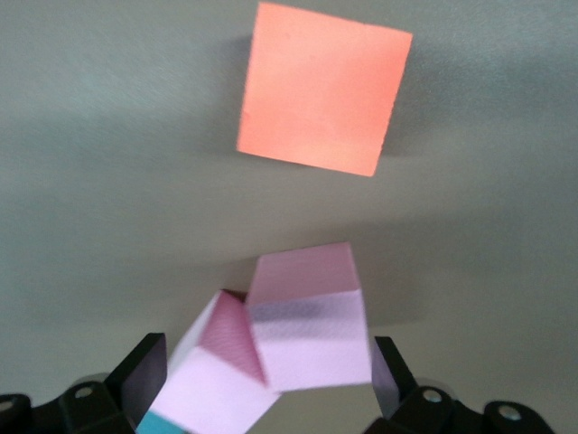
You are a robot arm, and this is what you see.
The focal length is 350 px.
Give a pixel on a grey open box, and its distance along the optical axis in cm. Not in the image.
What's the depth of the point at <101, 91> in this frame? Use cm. Around 20.6 centimetres.
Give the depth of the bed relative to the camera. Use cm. Not in the image.
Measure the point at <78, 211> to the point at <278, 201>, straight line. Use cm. Around 13.6 centimetres.
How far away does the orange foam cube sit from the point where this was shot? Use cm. Around 14.5 centimetres.
